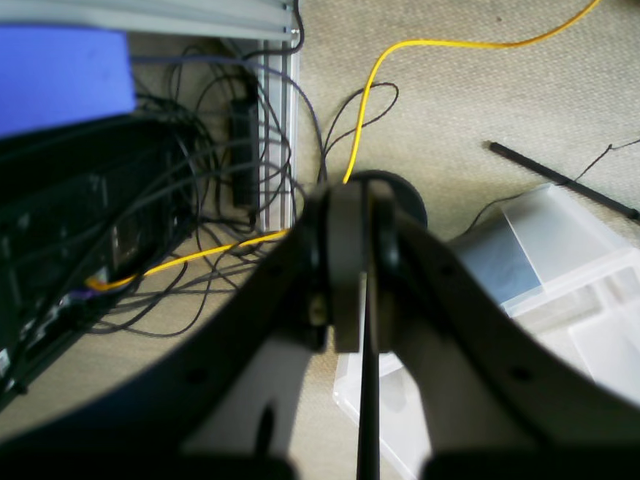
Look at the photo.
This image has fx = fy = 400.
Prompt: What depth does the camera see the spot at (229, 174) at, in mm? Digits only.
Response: 778

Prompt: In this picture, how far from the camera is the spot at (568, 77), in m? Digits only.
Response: 0.647

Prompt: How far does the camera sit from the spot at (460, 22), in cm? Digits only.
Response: 63.7

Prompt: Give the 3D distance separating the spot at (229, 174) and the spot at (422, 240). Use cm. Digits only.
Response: 72.4

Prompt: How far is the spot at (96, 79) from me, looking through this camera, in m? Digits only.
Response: 0.203

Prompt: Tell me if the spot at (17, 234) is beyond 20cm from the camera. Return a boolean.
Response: true

